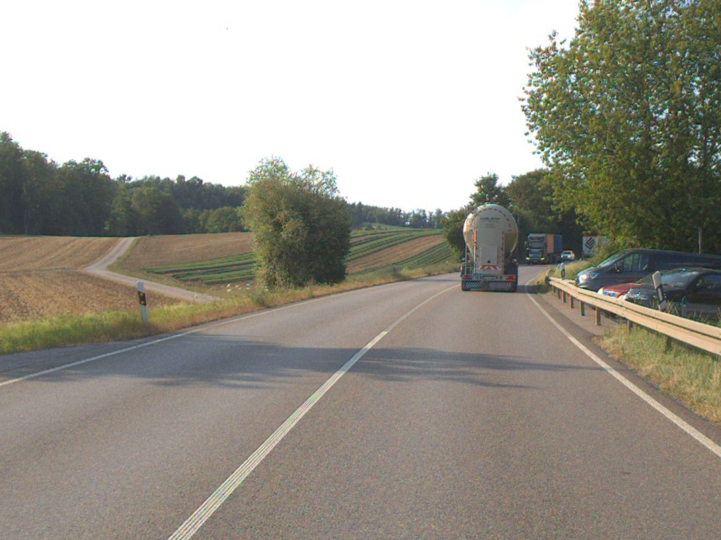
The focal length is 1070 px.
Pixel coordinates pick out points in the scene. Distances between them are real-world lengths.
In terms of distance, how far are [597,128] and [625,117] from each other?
138 centimetres

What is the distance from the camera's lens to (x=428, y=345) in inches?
722

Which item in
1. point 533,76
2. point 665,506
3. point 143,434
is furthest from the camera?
point 533,76

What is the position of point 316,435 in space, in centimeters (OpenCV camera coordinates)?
(-37, 135, 919)

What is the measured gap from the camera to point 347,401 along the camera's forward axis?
11327 millimetres

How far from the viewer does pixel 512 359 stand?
53.0 ft

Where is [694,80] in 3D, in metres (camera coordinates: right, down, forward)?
(12.92, -7.01, 40.23)

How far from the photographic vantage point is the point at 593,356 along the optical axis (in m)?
16.6

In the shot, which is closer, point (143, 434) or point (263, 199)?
point (143, 434)

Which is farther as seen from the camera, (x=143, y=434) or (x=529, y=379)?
(x=529, y=379)

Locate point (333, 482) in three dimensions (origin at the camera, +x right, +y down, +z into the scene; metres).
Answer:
(-0.18, 1.37, 7.30)

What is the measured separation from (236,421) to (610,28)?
34875 millimetres

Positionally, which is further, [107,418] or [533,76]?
[533,76]

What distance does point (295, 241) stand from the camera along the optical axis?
6913 centimetres

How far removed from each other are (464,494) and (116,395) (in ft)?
19.9

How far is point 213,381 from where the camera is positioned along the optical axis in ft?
43.4

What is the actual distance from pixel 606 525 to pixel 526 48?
41.0 meters

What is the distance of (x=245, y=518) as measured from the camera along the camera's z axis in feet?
20.8

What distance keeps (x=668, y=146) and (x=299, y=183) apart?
1389 inches

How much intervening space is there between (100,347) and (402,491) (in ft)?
40.0

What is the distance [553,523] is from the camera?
604 cm

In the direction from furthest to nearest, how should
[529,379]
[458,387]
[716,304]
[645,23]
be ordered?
[645,23] > [716,304] > [529,379] > [458,387]

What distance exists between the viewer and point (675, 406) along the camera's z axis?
11203mm
